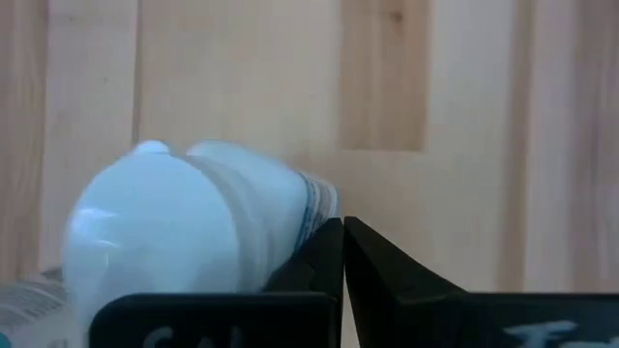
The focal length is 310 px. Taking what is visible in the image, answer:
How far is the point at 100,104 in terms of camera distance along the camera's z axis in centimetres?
13.7

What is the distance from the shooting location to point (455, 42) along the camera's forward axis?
124mm

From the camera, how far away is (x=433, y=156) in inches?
4.91

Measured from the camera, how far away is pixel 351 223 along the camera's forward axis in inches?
3.89

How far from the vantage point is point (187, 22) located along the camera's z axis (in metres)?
0.133

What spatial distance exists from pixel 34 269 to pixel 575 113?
0.238 metres

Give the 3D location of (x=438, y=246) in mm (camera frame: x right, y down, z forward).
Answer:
(50, 27, 125)

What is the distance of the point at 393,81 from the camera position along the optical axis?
0.413ft

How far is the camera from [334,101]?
128mm

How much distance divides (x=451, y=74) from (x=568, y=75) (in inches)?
1.74

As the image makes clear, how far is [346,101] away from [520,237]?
8.7cm

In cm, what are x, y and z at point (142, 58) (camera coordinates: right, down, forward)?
(-7.4, -5.2, 13.5)

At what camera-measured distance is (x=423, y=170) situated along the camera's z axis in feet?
0.410

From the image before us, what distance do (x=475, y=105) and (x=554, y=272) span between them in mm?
72
